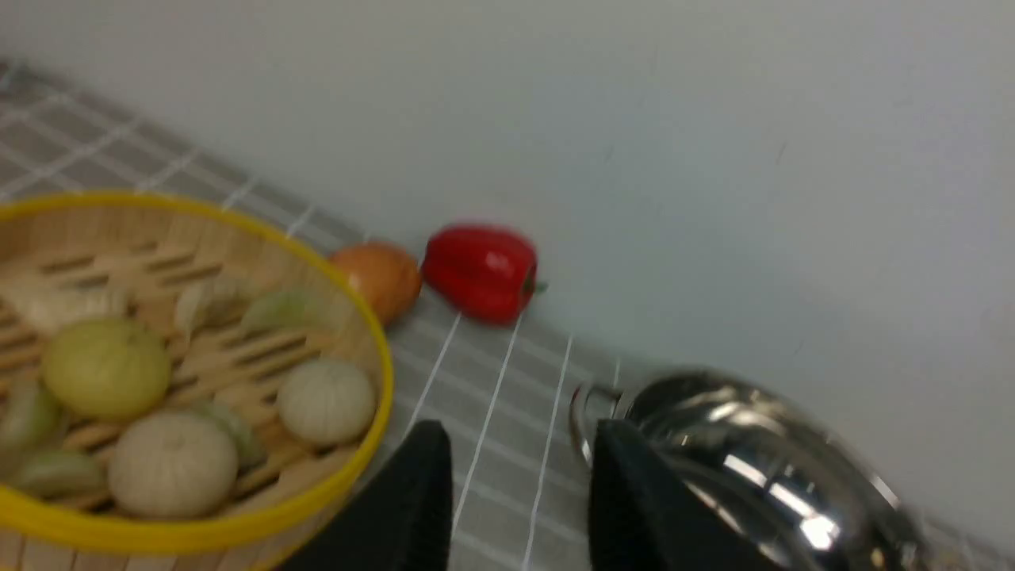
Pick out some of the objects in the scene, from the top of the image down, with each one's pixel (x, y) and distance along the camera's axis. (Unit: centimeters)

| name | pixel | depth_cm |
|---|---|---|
| yellow round basket | [150, 247] | 41.5 |
| red bell pepper | [488, 272] | 52.3 |
| pale green vegetable piece | [287, 308] | 40.8 |
| yellow-green round fruit | [108, 369] | 31.2 |
| beige round vegetable | [323, 401] | 35.8 |
| pale green vegetable piece | [32, 417] | 30.3 |
| pale green vegetable piece | [250, 451] | 34.7 |
| beige round vegetable | [166, 465] | 29.1 |
| pale green vegetable piece | [44, 474] | 28.5 |

